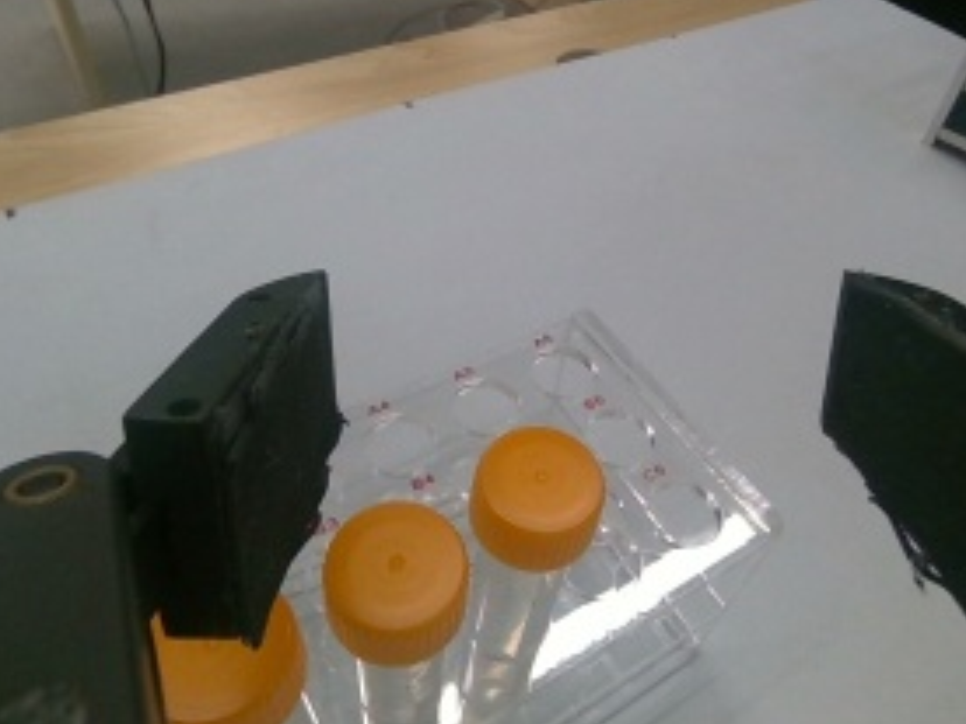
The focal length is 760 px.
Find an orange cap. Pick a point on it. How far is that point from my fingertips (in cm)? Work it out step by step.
Where the fingertips would meet: at (571, 324), depth ≈ 11.2 cm
Orange cap: at (537, 480), depth ≈ 11.9 cm
Ahead = object depth - fingertip depth = 11.9 - 11.2 = 0.7 cm
Right of the fingertips ≈ -0.5 cm
Down from the fingertips ≈ 2.5 cm
Straight-line distance = √(ahead² + right² + down²) = √(0.7² + (-0.5)² + 2.5²) = 2.6 cm
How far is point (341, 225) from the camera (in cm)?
34.5
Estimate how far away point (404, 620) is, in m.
0.103
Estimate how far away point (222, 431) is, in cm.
6.8
